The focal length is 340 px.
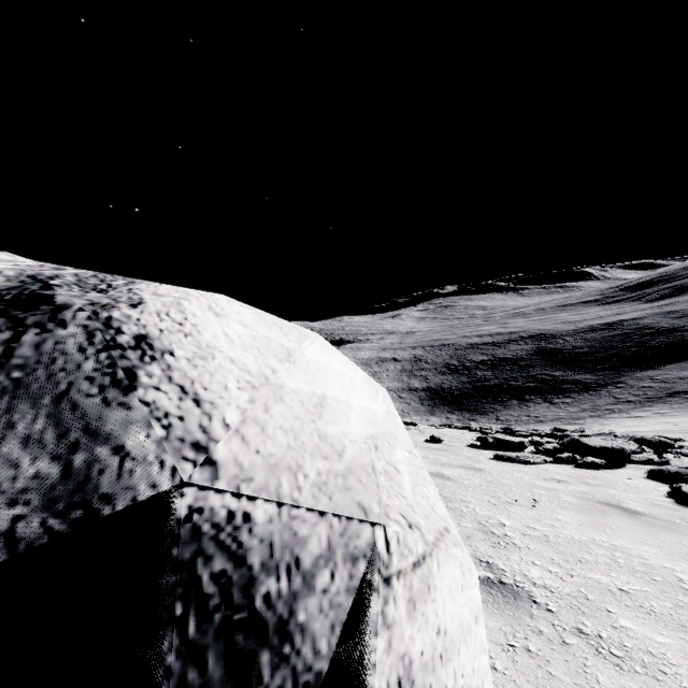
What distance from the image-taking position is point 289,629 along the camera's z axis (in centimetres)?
111

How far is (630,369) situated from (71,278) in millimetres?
76175

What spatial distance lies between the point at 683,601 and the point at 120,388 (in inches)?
149

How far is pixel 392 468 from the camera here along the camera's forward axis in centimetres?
175

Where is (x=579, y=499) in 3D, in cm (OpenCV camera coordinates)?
(330, 217, 481)

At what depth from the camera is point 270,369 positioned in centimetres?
181

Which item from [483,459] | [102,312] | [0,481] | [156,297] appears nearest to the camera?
[0,481]

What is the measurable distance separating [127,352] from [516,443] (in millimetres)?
9802

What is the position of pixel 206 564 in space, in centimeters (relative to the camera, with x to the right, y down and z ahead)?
(-43, 70, 108)

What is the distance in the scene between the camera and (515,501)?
14.7 ft

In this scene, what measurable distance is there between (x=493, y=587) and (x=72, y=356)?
2.97m

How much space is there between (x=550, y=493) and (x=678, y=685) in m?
3.57

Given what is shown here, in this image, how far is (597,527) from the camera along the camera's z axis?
3.77 m

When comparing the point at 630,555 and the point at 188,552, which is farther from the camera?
the point at 630,555

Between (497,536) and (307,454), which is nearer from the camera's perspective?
(307,454)

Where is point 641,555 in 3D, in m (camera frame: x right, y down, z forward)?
(2.70, 1.92, 3.12)

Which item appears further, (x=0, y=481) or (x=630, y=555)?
(x=630, y=555)

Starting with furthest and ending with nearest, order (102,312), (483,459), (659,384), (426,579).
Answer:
1. (659,384)
2. (483,459)
3. (102,312)
4. (426,579)

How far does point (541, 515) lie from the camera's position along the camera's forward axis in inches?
159

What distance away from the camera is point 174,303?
75.0 inches

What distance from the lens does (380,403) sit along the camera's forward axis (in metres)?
2.18

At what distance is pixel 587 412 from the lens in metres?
46.3

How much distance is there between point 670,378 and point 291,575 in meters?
67.0
